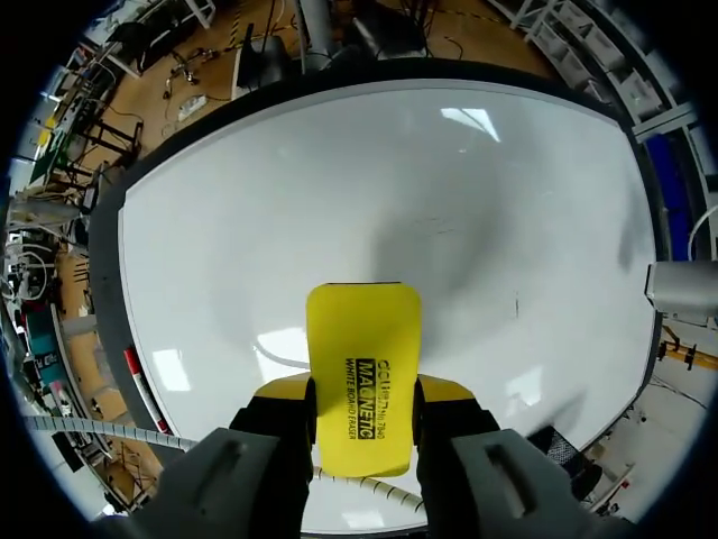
Along the camera's viewing axis, the spot at pixel (365, 186) is 184 mm out.
The real-world distance between the spot at pixel (503, 392) and the spot at pixel (365, 186) is approximately 238 mm.
Depth-wise, the spot at pixel (552, 193) exceeds the spot at pixel (381, 419) by 87 mm.
In this image, the depth of the spot at pixel (334, 393) is roughly 95 mm.
Relative to the camera, the spot at pixel (503, 392) sits at a depth of 190 mm.
Along the camera's viewing axis, the spot at pixel (490, 162) is 181 mm out.
The spot at pixel (415, 233) lies at roughly 185 mm from the camera.
